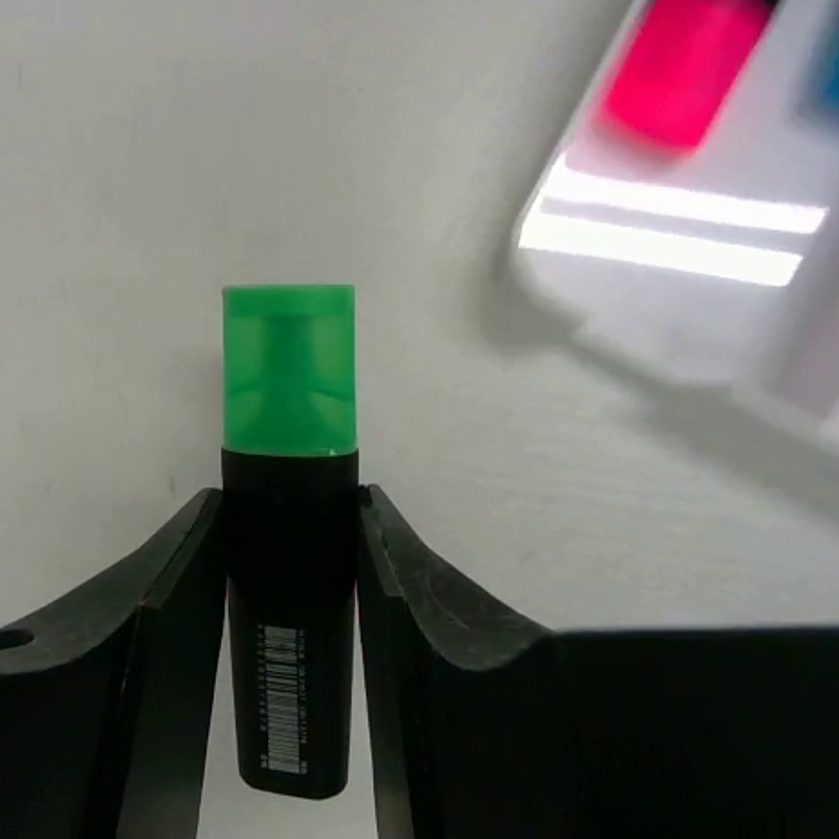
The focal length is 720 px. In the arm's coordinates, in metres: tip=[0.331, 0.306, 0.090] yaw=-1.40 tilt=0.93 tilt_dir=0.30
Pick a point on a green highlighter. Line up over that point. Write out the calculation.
Green highlighter: at (290, 388)
Where the gripper would land: (293, 501)
Offset right in the picture ≈ 0.004 m
Offset up in the picture ≈ 0.023 m
Picture right, in the arm's axes = (cos(yaw), sin(yaw)) = (cos(-1.40), sin(-1.40)) = (0.170, -0.985)
Picture up, in the arm's axes = (-sin(yaw), cos(yaw)) = (0.985, 0.170)
Move = offset right × picture right + offset up × picture up = 0.004 × (0.170, -0.985) + 0.023 × (0.985, 0.170) = (0.023, 0.000) m
Goal = tip + move = (0.331, 0.306) + (0.023, 0.000) = (0.354, 0.306) m
Length of the move = √(0.023² + 0.000²) = 0.023 m
Lined up already (within 0.02 m)? 0.023 ≥ 0.02, so no
